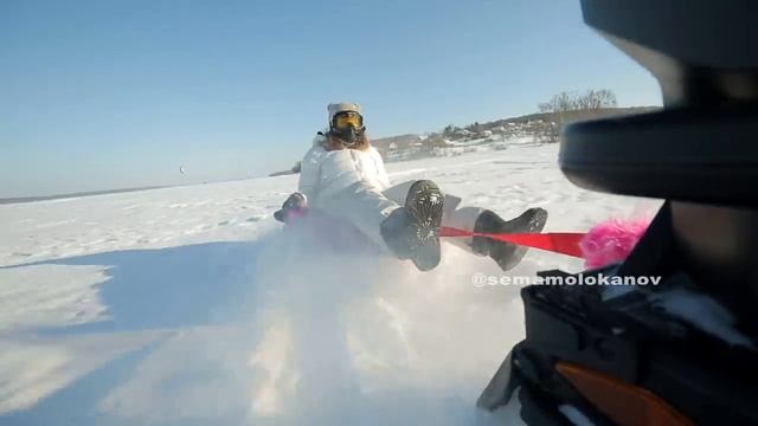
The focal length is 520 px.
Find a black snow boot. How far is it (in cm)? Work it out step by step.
Position in the image: (416, 226)
Edges: (416, 266), (424, 180)
Size in pixels = √((424 - 416)² + (266 - 180)²) = 86 px
Real size ≈ 26.9 cm
Depth = focal length · real size / size in pixels = 520 · 26.9 / 86 = 162.7 cm
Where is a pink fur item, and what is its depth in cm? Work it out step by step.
Position in the image: (611, 240)
Edges: (584, 257), (649, 219)
Size in pixels = √((649 - 584)² + (257 - 219)²) = 75 px
Real size ≈ 15.8 cm
Depth = focal length · real size / size in pixels = 520 · 15.8 / 75 = 109.5 cm
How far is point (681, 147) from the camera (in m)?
0.531
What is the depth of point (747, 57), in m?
0.517
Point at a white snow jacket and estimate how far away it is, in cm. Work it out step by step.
Position in the image: (339, 172)
Edges: (300, 176), (383, 167)
Size in pixels = √((383 - 300)² + (176 - 167)²) = 83 px
Real size ≈ 40.0 cm
Depth = focal length · real size / size in pixels = 520 · 40.0 / 83 = 250.6 cm
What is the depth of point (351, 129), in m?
2.725
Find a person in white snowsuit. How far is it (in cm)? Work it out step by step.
Position in the image: (394, 206)
Edges: (304, 156), (520, 258)
Size in pixels = √((520 - 304)² + (258 - 156)²) = 239 px
Real size ≈ 91.3 cm
Depth = focal length · real size / size in pixels = 520 · 91.3 / 239 = 198.6 cm
